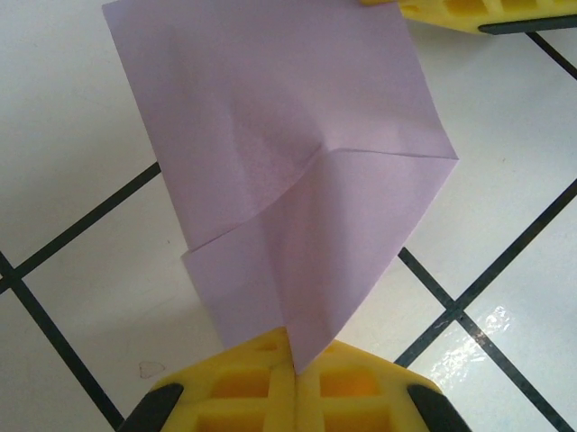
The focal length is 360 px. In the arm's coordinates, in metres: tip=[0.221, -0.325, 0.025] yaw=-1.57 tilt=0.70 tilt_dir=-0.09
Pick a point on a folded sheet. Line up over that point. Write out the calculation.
Folded sheet: at (297, 181)
Going straight down, the gripper lands at: (287, 340)
Error right in the image ≈ 0.003 m
Error up in the image ≈ 0.051 m
Image right, in the arm's axes = (cos(yaw), sin(yaw)) = (cos(-1.57), sin(-1.57)) = (0.001, -1.000)
Image up, in the arm's axes = (-sin(yaw), cos(yaw)) = (1.000, 0.001)
Move = error right × image right + error up × image up = 0.003 × (0.001, -1.000) + 0.051 × (1.000, 0.001) = (0.051, -0.003) m
New position = tip + move = (0.221, -0.325) + (0.051, -0.003) = (0.272, -0.328) m
Length of the move = √(0.051² + (-0.003)²) = 0.051 m
Lined up before moving (within 0.02 m)? 0.051 ≥ 0.02, so no
